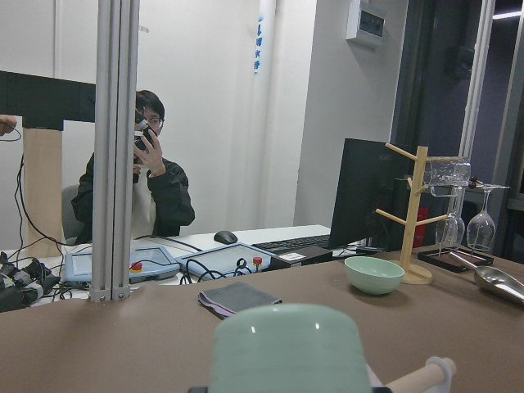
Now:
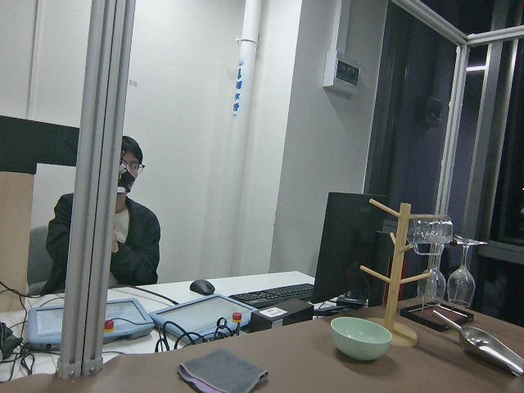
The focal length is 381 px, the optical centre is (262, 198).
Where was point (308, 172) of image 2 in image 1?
[331, 129]
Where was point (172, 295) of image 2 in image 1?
[197, 244]
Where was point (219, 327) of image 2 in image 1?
[238, 267]
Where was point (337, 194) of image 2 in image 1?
[354, 140]
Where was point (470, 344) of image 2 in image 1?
[485, 281]
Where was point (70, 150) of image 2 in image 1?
[92, 106]
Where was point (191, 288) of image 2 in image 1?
[215, 239]
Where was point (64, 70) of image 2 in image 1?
[86, 34]
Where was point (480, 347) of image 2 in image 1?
[495, 285]
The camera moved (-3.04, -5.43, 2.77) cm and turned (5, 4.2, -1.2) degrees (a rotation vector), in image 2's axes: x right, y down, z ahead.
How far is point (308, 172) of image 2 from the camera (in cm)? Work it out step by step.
Match in image 1: (331, 129)
Lens distortion: small
With the camera's turn undone = (331, 129) rotated by (-5, -4.2, 1.2) degrees = (303, 165)
Parallax in y = 165 - 172 = -7 px, too small to triangulate
Estimated depth ~ 271.0 cm
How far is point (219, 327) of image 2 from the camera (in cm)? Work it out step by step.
Match in image 1: (238, 267)
Lens distortion: small
With the camera's turn undone = (238, 267) rotated by (-5, -4.2, 1.2) degrees = (207, 302)
Parallax in y = 302 - 327 = -25 px
Pixels from centre = 302 - 198 = 104 px
Depth = (focal length * move down - pixels from centre * move ahead) / parallax = (381 * (-5.43) - 104 * 2.77) / (-25) = (-2068.83 - 288.08) / (-25) = -2356.91 / (-25) = 94.3 cm
